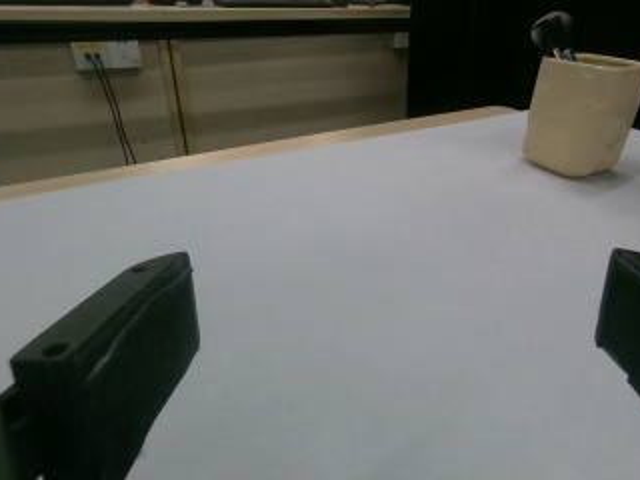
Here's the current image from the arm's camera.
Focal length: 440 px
Input: If I'm looking through this camera, how far away is the spot at pixel 423,143? Answer in cm. Digits only.
Output: 52.0
Input: If I'm looking through this camera, how far away is the spot at pixel 479,213? Answer in cm. Digits only.
Output: 36.2
Input: If I'm looking through this camera, how far away is the spot at pixel 367,29? Answer in cm. Digits only.
Output: 129.4
Input: If I'm looking through this camera, how far away is the spot at pixel 533,399? Answer in cm. Digits only.
Output: 19.9
